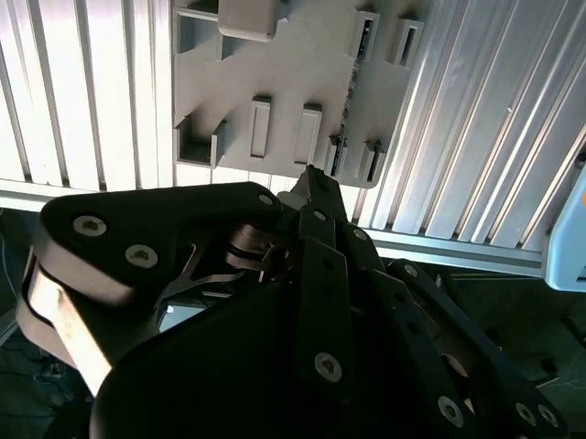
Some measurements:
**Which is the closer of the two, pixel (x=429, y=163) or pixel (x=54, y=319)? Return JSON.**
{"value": "pixel (x=54, y=319)"}

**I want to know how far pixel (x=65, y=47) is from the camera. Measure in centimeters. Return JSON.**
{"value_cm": 32.0}

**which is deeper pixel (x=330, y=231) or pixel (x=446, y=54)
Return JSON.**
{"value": "pixel (x=446, y=54)"}

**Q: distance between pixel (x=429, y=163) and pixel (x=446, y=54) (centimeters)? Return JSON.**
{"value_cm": 10.4}

